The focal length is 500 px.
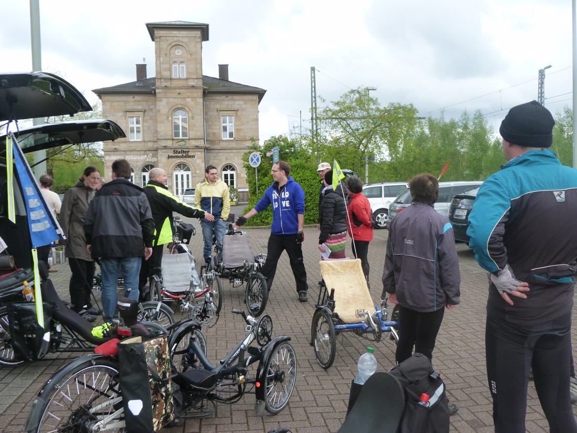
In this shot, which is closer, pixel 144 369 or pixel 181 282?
pixel 144 369

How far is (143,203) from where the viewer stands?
5750 mm

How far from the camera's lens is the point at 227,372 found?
3.59m

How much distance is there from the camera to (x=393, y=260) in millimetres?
3984

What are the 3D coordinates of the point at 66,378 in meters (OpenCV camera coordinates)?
(-1.25, 0.91, 2.81)

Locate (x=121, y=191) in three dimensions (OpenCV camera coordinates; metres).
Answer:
(-1.88, -0.28, 5.62)

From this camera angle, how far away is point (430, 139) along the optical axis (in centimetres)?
4331

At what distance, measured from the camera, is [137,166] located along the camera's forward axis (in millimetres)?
50000

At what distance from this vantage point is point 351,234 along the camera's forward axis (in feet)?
23.4

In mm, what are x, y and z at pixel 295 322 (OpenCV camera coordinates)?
(94, 1400, 6613)

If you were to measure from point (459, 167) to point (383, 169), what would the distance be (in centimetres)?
1545

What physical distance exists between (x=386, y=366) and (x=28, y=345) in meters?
3.37

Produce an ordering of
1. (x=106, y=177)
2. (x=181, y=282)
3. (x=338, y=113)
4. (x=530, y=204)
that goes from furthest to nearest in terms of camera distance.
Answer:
1. (x=106, y=177)
2. (x=338, y=113)
3. (x=181, y=282)
4. (x=530, y=204)

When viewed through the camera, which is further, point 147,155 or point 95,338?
point 147,155

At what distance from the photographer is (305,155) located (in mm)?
22109

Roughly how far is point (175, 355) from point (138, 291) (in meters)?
2.02

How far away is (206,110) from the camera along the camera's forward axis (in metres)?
50.0

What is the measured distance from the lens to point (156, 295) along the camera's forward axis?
21.3ft

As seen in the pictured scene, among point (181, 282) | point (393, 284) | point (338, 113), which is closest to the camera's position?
point (393, 284)

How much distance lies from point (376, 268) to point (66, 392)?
8.66 m

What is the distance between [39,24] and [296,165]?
11.9 metres

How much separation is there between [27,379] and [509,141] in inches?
179

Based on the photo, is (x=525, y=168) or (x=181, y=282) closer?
(x=525, y=168)
